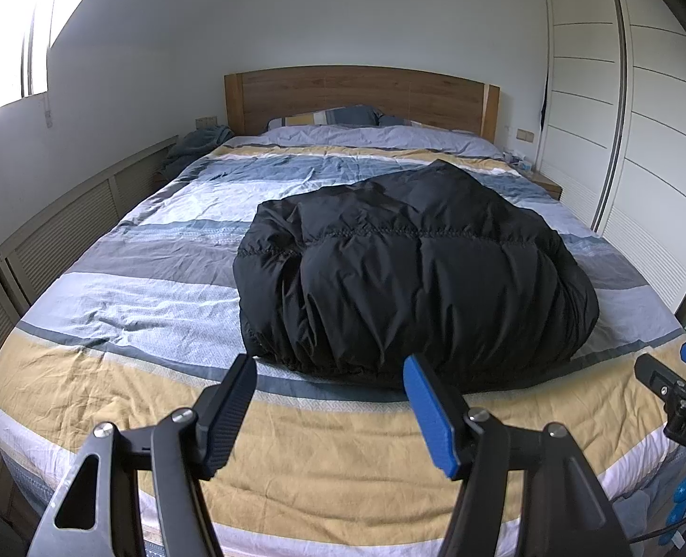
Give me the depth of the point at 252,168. 106.9 cm
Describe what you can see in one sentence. A dark, padded item that looks like a folded jacket lies on a bed with striped bedding and a wooden headboard, with my two gripper fingers in front of it.
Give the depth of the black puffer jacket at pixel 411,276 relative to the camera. 29.5 cm
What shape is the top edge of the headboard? Gently curved, like a shallow arch
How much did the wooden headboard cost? I can't tell from the photo
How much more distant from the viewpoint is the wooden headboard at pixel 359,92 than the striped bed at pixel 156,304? 114.8 cm
